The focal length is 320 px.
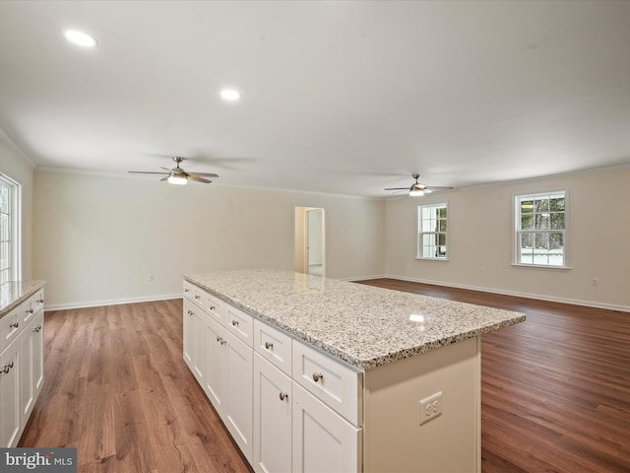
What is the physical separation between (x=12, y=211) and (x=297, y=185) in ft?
14.9

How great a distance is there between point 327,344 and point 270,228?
20.8 ft

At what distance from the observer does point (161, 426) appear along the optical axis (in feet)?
6.77

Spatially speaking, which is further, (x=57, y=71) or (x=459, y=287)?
(x=459, y=287)

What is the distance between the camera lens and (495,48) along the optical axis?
1.88m

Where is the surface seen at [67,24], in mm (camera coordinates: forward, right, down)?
(1659, -1294, -1108)

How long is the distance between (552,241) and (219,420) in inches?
251

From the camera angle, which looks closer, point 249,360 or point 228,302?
point 249,360

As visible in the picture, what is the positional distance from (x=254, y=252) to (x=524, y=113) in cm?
553

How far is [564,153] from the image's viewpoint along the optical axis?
13.7ft

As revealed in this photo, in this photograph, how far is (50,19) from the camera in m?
1.62

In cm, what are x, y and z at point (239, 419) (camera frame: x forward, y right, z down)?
(176, -42, 101)

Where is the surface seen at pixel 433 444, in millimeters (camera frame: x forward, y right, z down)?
(1184, 442, 776)

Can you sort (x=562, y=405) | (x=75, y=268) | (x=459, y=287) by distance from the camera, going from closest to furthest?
(x=562, y=405) < (x=75, y=268) < (x=459, y=287)

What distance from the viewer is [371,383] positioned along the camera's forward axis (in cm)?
99

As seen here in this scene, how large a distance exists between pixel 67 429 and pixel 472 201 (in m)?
7.37

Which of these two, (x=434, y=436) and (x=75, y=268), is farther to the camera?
(x=75, y=268)

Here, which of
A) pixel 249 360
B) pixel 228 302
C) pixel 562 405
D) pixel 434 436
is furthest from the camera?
pixel 562 405

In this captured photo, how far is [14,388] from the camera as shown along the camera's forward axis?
172cm

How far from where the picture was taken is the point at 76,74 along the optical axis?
2.15 metres

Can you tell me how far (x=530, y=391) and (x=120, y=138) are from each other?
15.0 ft

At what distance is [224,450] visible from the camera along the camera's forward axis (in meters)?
1.82

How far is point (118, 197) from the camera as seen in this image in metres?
5.66
